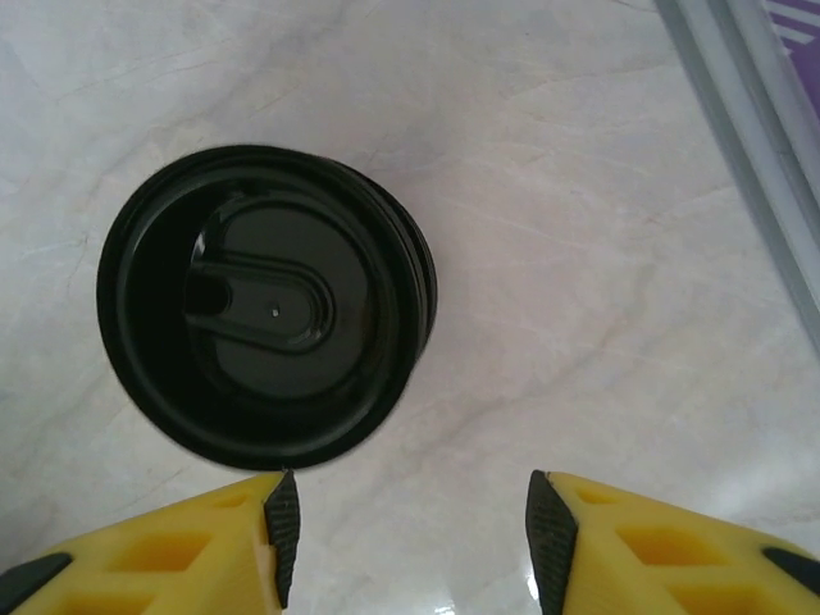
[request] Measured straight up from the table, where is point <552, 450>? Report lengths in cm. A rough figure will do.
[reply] 0 centimetres
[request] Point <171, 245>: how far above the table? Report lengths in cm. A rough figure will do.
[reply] 6 centimetres
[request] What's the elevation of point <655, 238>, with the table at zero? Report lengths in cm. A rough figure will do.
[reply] 0 centimetres
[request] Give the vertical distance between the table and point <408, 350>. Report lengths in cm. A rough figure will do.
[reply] 7 centimetres
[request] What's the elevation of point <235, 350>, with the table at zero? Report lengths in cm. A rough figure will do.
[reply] 5 centimetres
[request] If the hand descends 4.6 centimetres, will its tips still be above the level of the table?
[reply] yes
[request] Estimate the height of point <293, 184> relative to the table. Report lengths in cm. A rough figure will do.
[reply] 8 centimetres
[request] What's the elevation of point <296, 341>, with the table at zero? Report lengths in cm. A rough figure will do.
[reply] 5 centimetres
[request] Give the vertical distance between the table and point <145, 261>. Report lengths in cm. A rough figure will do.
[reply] 7 centimetres
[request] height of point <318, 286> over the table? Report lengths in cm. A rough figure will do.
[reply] 5 centimetres
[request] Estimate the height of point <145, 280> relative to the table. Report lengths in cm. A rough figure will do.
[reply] 7 centimetres
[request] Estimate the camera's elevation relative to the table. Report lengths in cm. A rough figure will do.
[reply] 20 centimetres
